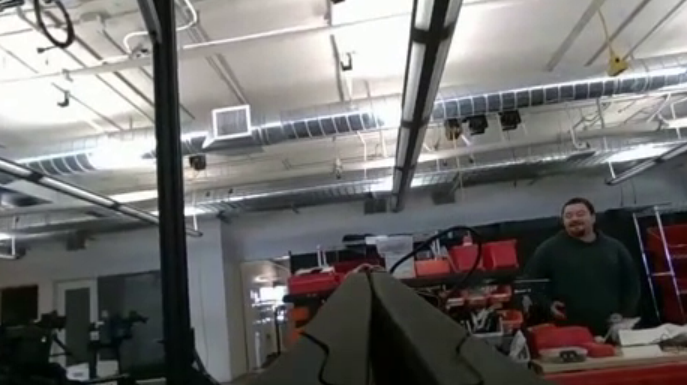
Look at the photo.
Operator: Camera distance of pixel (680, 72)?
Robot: 11.7 feet.
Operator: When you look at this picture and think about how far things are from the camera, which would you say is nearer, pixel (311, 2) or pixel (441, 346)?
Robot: Pixel (441, 346).
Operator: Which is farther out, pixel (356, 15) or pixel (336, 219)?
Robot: Pixel (336, 219).
